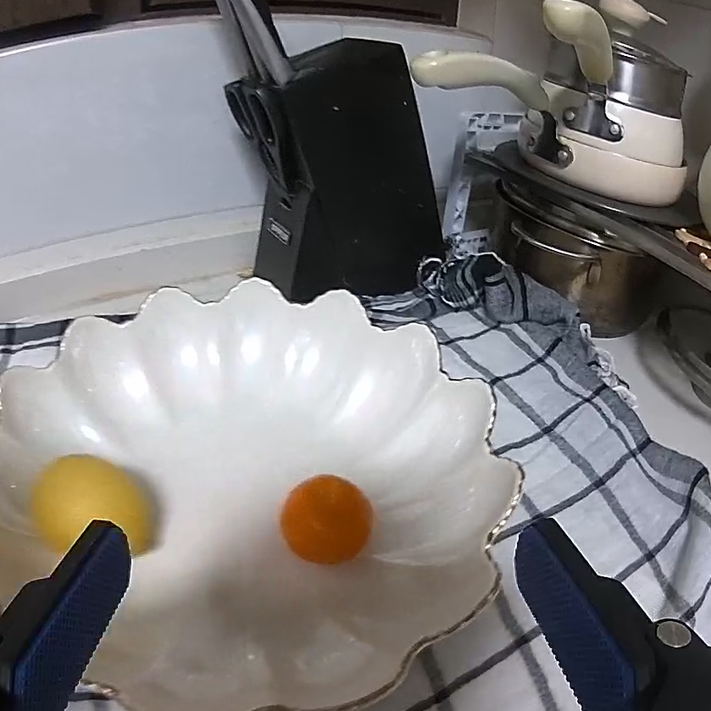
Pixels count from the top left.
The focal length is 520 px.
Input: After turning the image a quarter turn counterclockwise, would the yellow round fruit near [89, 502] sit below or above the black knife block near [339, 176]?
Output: below
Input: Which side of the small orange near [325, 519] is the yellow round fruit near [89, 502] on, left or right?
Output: left
